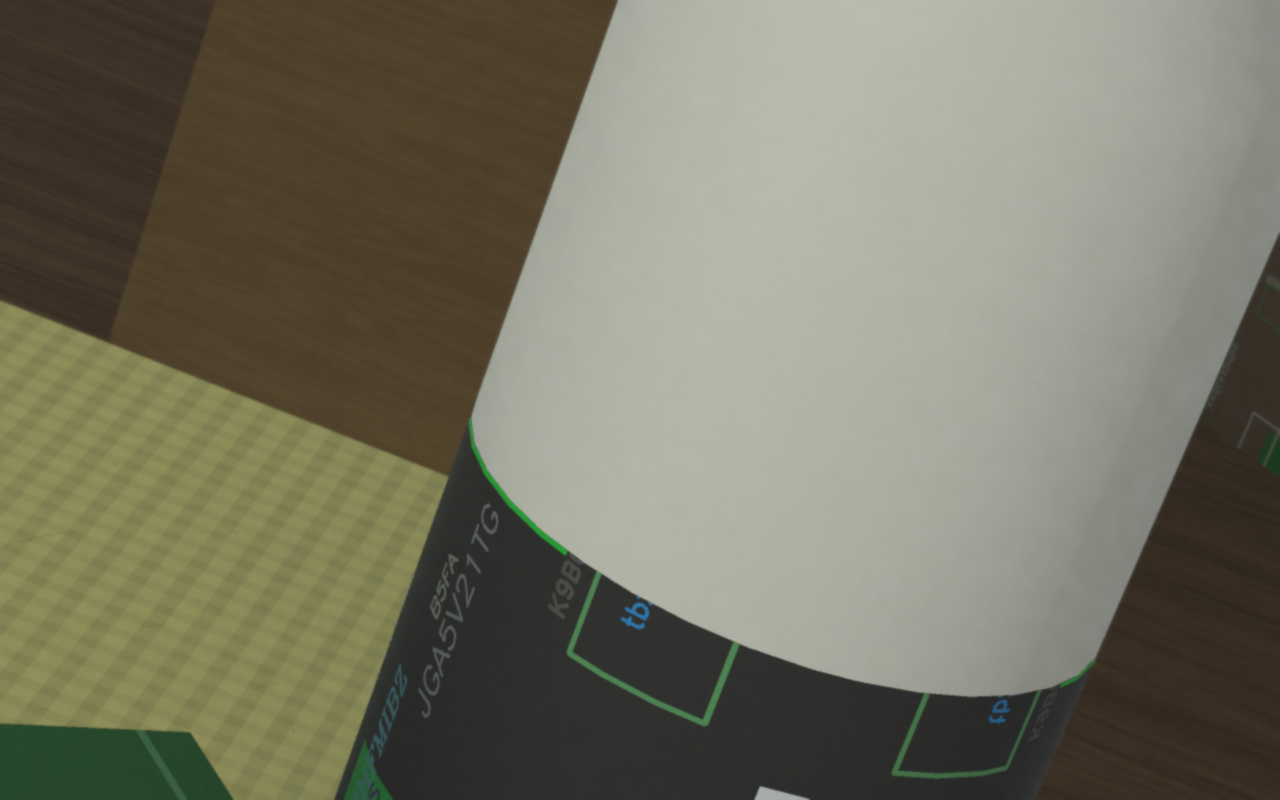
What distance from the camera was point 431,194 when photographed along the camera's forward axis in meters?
2.097

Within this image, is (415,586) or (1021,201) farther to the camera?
(415,586)

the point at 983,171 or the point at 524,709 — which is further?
the point at 524,709

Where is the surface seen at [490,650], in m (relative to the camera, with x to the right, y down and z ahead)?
(-0.019, 0.031, 0.496)

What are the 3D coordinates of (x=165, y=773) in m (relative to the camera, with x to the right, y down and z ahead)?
(-0.066, 0.052, 0.549)

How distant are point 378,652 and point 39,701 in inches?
3.42

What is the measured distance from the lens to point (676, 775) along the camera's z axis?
1.592 feet

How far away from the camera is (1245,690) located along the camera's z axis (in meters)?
2.878

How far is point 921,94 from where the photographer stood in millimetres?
452

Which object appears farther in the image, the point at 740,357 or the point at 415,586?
the point at 415,586

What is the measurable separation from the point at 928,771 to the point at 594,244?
78mm

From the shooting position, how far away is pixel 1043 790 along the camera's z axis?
8.567 feet

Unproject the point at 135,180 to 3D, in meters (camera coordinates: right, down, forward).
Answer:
(-0.390, -0.170, 3.050)

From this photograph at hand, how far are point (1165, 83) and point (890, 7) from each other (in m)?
0.033

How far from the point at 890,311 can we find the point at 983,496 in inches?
1.07

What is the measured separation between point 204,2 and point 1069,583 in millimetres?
3056

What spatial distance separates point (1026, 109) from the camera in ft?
1.480

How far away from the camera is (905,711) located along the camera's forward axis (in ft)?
1.587

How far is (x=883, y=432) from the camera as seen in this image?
1.531ft

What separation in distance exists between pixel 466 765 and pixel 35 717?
242mm

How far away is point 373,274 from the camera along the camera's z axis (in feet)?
6.949
